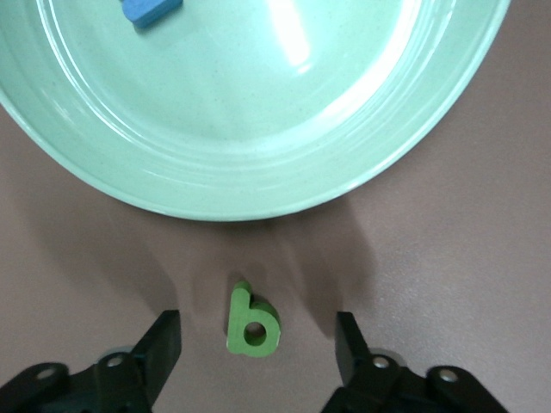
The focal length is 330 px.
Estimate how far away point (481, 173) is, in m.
0.141
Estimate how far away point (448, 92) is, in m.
0.112
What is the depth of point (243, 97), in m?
0.139
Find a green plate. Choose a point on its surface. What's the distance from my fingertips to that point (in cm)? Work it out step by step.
Where the fingertips would meet: at (257, 336), depth ~ 16.4 cm
Green plate: at (258, 171), depth ~ 13.6 cm
Forward = object depth - fingertip depth = 13.6 - 16.4 = -2.8 cm
Right of the fingertips ~ 0.2 cm
Down from the fingertips ~ -7.8 cm
Total distance = sqrt(forward**2 + right**2 + down**2) = sqrt((-2.8)**2 + 0.2**2 + (-7.8)**2) = 8.3 cm
